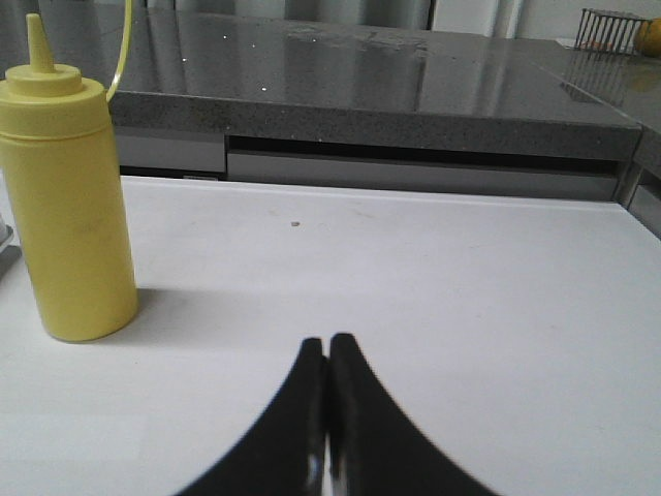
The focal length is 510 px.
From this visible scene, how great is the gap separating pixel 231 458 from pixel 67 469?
248 mm

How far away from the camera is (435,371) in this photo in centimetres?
34.6

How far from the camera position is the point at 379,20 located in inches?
44.04

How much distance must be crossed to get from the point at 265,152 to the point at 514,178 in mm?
290

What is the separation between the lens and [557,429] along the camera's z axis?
31.1cm

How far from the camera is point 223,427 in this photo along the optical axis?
296 mm

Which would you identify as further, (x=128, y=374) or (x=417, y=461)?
(x=128, y=374)

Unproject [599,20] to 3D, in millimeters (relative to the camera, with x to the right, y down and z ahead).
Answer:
(532, -422, 1004)

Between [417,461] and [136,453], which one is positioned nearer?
[417,461]

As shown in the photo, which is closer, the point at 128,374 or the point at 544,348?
the point at 128,374

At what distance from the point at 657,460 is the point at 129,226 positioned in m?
0.444

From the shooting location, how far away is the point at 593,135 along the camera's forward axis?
21.75 inches

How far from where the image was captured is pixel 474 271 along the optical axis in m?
0.459

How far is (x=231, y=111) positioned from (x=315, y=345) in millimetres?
462

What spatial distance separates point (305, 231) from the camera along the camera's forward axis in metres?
0.498

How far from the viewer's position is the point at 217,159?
579 millimetres

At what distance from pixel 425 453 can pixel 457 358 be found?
0.305 metres

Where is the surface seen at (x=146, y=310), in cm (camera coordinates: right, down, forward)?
(-13.5, 5.5, 37.9)

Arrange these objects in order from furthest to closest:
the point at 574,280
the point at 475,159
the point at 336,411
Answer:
the point at 475,159 → the point at 574,280 → the point at 336,411

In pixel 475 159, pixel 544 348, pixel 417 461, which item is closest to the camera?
pixel 417 461

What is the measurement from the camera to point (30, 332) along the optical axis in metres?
0.349

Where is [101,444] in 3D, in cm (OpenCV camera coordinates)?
(-12.3, 11.4, 28.0)

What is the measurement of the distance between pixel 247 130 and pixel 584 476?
0.424m
